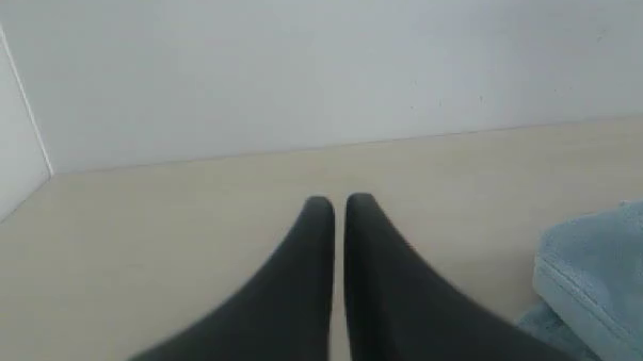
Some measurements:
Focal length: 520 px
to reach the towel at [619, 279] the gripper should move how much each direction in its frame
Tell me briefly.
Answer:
About 0.205 metres right, 0.178 metres down and 0.223 metres forward.
